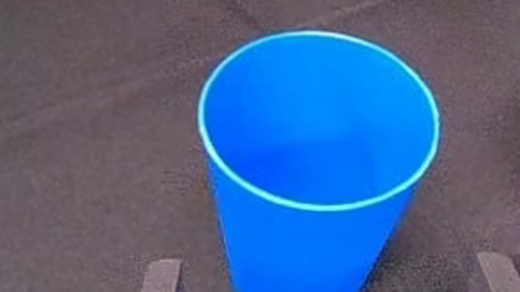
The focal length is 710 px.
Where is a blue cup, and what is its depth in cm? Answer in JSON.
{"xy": [318, 123], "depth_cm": 23.1}
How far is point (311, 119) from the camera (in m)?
0.230
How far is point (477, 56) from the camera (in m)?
0.331
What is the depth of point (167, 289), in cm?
16.7
